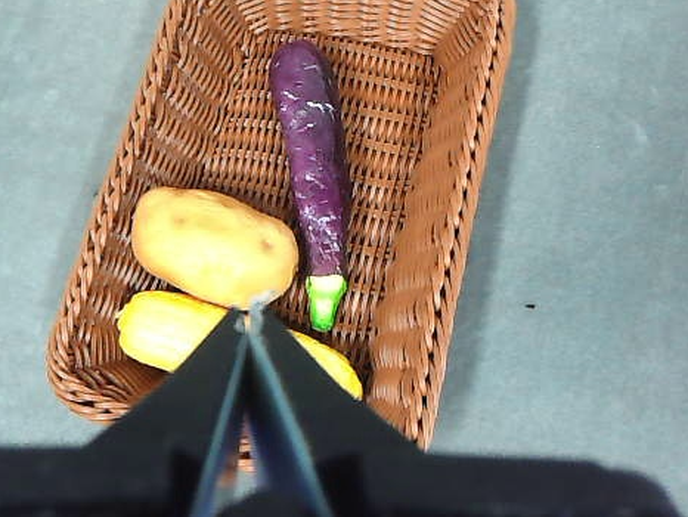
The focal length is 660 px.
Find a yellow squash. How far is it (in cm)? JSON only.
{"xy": [160, 330], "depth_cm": 34.8}
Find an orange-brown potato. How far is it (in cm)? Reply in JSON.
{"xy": [213, 245], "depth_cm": 34.2}
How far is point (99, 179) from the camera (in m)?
0.441
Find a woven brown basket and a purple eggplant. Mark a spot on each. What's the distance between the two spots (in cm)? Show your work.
Woven brown basket: pixel (452, 179), depth ≈ 34.7 cm
Purple eggplant: pixel (312, 158), depth ≈ 37.1 cm
Gap across the image ≈ 7.2 cm
Depth gap = 37.1 - 34.7 = 2.4 cm
Distance = √(gap across the image² + depth gap²) = √(7.2² + 2.4²) = 7.6 cm
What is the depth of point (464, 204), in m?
0.339
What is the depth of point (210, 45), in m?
0.421
